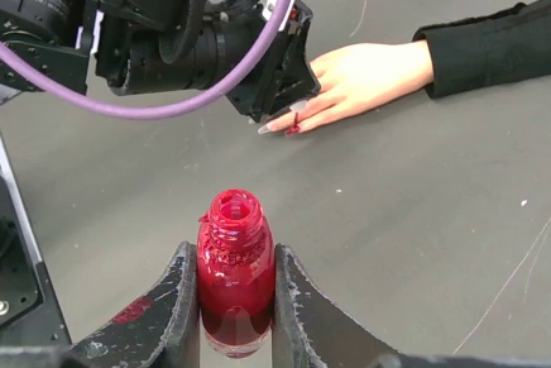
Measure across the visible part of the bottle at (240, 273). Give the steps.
Actual size ≈ 2.0 cm
Endpoints: (197, 273), (274, 273)
Size in pixels = 274 - 197 = 77 px
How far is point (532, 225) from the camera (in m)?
0.417
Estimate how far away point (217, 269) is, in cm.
12.0
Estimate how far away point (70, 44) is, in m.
0.302
